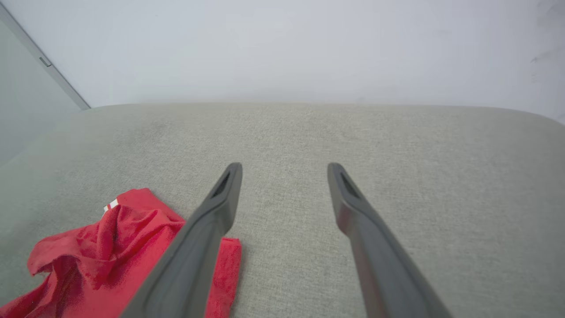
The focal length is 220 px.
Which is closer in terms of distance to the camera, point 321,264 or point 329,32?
point 321,264

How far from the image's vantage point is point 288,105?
44.0 cm

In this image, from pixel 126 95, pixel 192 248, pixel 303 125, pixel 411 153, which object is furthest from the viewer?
pixel 126 95

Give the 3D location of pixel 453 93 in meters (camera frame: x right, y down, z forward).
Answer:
(0.406, -0.150, 0.497)

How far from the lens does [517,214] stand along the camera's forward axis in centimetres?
21.1

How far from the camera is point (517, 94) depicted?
0.462 m

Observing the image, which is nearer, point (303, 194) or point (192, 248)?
point (192, 248)

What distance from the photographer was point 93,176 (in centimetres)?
34.5

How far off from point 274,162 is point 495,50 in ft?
1.687

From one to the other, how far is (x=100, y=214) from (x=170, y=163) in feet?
0.363

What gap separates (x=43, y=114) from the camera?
2.468ft

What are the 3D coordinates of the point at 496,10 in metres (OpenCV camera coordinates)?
(0.405, -0.275, 0.378)

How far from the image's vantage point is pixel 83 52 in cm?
67.4

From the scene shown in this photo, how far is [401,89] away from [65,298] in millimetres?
666

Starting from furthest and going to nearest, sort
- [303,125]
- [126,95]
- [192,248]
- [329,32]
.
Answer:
[126,95]
[329,32]
[303,125]
[192,248]

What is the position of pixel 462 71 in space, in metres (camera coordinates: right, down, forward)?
(0.399, -0.188, 0.461)

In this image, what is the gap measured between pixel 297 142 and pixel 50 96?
3.268 feet

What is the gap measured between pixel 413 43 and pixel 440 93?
0.143 m

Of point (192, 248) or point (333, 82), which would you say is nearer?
point (192, 248)

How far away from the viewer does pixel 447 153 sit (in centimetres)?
27.9

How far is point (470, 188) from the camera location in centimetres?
23.8

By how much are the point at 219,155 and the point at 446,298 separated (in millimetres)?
307

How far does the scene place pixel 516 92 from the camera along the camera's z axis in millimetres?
459
